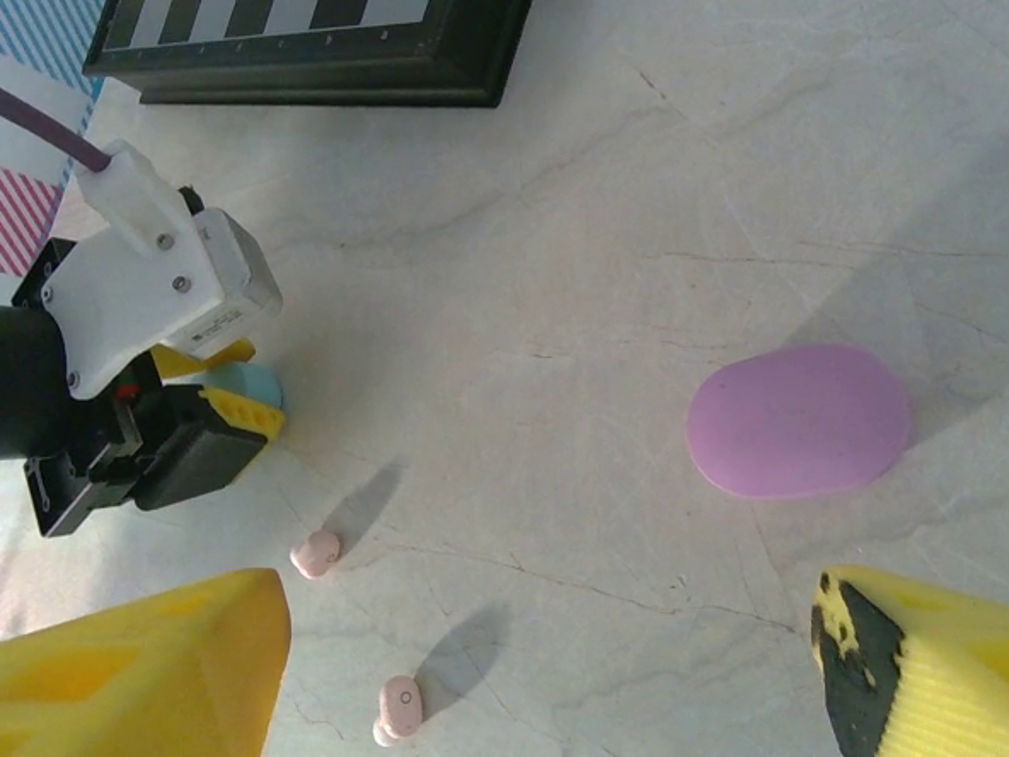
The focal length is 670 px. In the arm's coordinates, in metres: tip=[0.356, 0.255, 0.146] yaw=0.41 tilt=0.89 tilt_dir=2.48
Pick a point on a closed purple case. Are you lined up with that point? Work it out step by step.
Closed purple case: at (798, 423)
Spot straight below the gripper: (771, 572)
Gap right in the picture ≈ 0.017 m
Gap up in the picture ≈ 0.039 m
Picture right, in the arm's axes = (cos(yaw), sin(yaw)) = (cos(0.41), sin(0.41)) = (0.917, 0.399)
Picture up, in the arm's axes = (-sin(yaw), cos(yaw)) = (-0.399, 0.917)
Move = gap right × picture right + gap up × picture up = 0.017 × (0.917, 0.399) + 0.039 × (-0.399, 0.917) = (0.000, 0.043) m
New position = tip + move = (0.356, 0.255) + (0.000, 0.043) = (0.356, 0.298) m
Distance to move = √(0.000² + 0.043²) = 0.043 m
Lined up (within 0.02 m)? 0.043 ≥ 0.02, so no
